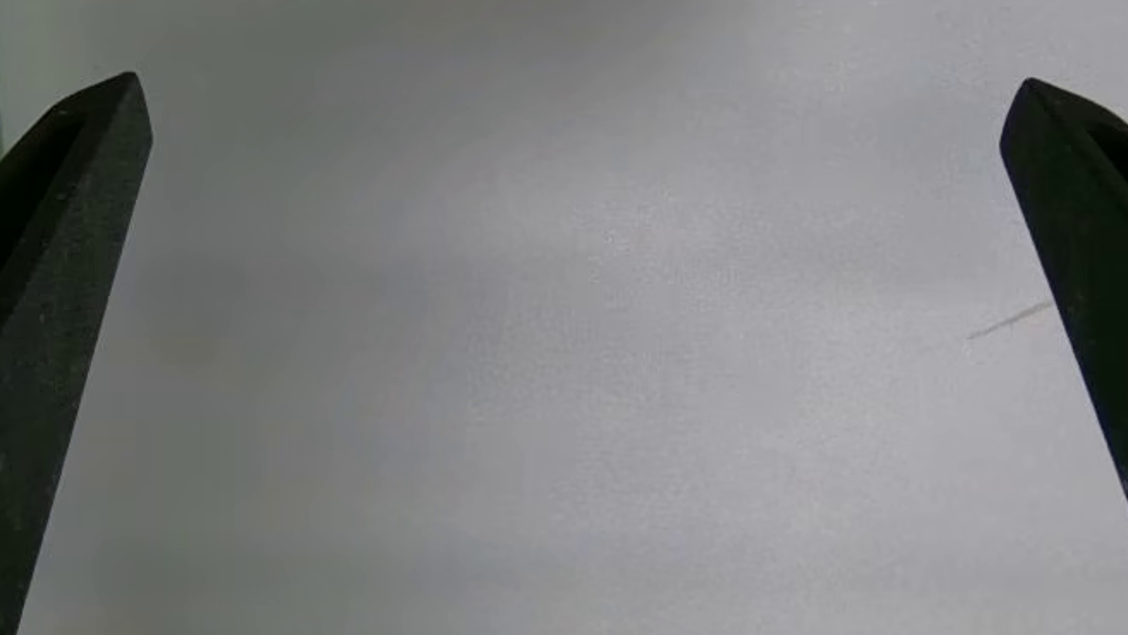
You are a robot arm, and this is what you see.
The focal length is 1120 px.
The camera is 21 cm above the table.
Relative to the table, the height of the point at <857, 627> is 0 cm.
